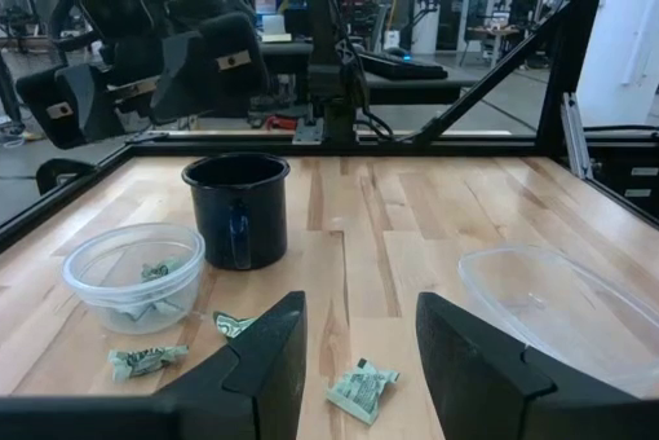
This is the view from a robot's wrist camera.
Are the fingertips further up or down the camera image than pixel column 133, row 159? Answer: down
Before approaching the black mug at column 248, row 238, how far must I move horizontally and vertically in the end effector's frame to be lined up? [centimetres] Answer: left 8.5, then down 8.4
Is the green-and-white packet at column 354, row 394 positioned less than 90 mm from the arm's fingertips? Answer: no
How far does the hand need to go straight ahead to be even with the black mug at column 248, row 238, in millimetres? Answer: 283
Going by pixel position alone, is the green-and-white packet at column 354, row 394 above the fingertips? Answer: no
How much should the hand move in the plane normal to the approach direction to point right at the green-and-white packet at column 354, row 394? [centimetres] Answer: right 0.9, then down 13.8
